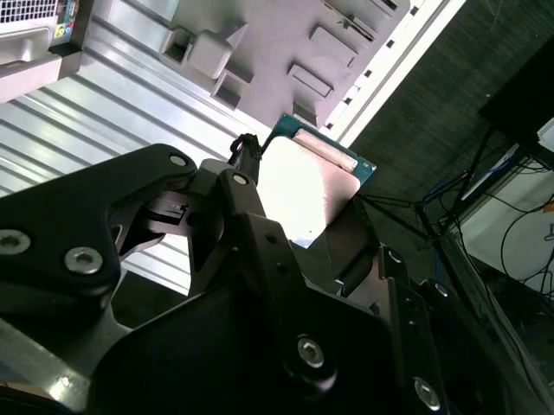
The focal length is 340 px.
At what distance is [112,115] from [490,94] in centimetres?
127.2

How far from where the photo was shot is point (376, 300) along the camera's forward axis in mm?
101

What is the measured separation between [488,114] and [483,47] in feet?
0.744

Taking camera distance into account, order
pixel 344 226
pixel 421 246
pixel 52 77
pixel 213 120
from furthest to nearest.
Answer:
1. pixel 421 246
2. pixel 213 120
3. pixel 52 77
4. pixel 344 226

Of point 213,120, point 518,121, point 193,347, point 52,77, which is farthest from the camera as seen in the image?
point 518,121

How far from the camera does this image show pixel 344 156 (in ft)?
0.462

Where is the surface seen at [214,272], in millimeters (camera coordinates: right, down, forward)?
(-17, 19, 96)

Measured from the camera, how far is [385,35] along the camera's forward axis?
383mm

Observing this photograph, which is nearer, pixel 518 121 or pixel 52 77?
pixel 52 77

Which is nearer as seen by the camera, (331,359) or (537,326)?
(331,359)

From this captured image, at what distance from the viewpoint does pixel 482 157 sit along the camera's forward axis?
1.324 meters

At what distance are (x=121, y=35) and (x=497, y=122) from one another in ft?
4.010

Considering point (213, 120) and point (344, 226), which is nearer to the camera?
point (344, 226)

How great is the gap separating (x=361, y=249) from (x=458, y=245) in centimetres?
120.2

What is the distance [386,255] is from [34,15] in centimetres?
38.2

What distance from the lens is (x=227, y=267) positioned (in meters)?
0.093

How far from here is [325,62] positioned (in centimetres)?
40.2

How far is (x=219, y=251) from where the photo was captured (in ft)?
0.318

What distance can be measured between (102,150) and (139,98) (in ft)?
0.342

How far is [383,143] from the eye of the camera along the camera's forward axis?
4.390 feet

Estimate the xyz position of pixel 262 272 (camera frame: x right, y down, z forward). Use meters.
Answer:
(-0.003, 0.015, 0.077)

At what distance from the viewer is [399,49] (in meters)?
0.397

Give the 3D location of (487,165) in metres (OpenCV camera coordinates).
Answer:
(0.832, -0.154, 1.335)
